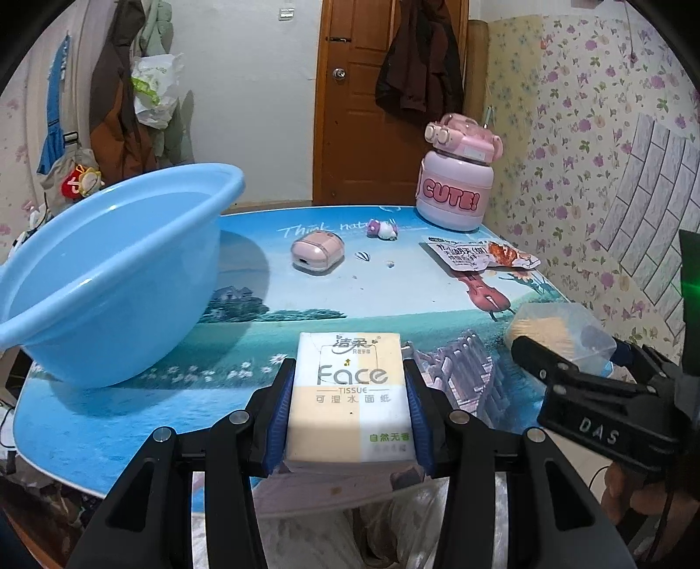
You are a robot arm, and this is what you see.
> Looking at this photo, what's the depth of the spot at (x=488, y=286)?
24.8 cm.
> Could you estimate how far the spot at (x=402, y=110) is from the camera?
123.8 cm.
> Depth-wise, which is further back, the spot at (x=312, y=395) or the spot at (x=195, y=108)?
The spot at (x=195, y=108).
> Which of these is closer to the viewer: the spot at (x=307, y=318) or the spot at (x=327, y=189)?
The spot at (x=307, y=318).
